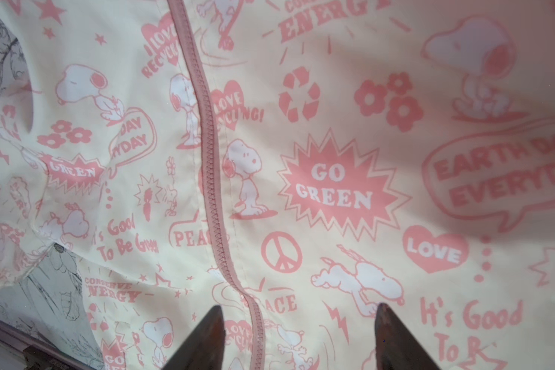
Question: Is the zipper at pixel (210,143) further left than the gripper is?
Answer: yes

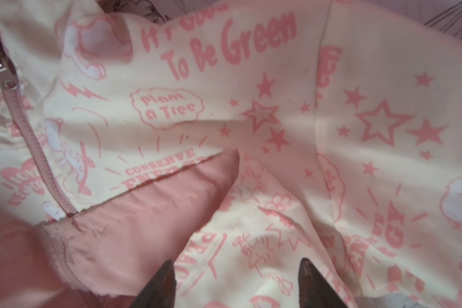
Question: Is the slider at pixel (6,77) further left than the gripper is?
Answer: yes

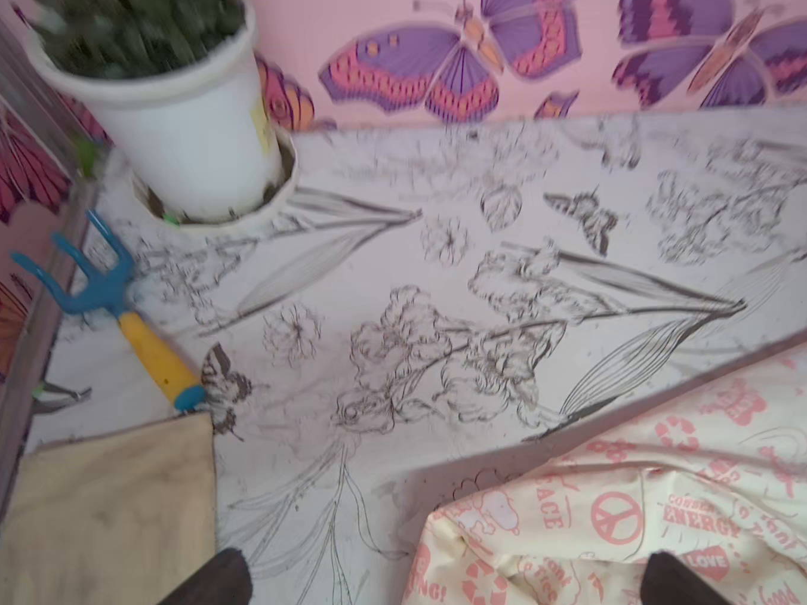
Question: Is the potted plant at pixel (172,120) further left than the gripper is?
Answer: yes

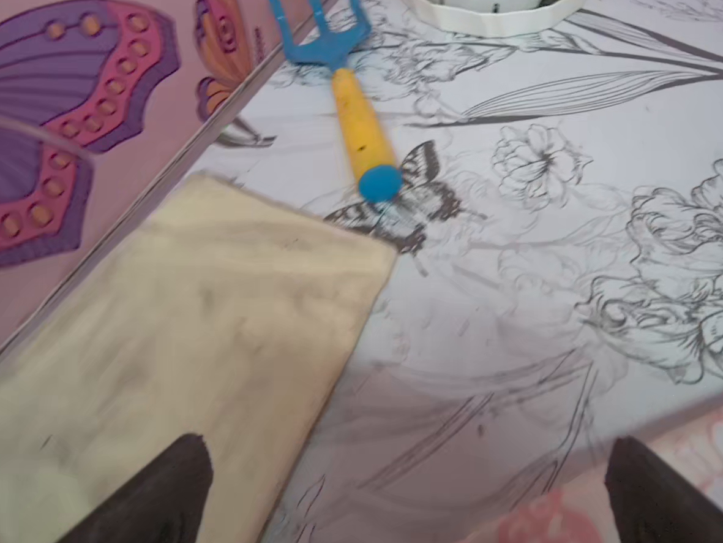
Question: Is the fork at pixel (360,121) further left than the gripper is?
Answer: yes

